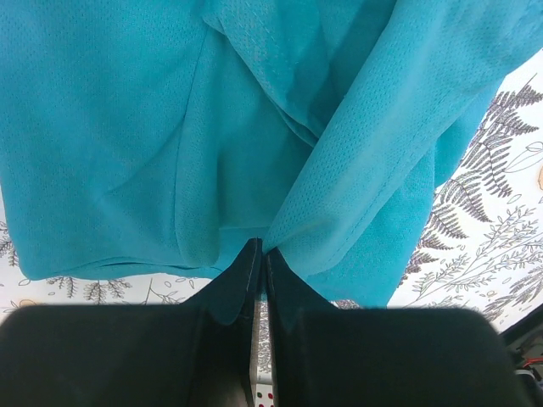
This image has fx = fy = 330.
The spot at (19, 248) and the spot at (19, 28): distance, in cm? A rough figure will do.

11

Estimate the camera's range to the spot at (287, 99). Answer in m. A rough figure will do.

0.14

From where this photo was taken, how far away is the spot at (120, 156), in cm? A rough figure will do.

16

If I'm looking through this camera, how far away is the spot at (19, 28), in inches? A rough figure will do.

5

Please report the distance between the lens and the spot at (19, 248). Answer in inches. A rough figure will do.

7

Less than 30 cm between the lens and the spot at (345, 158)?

Yes.

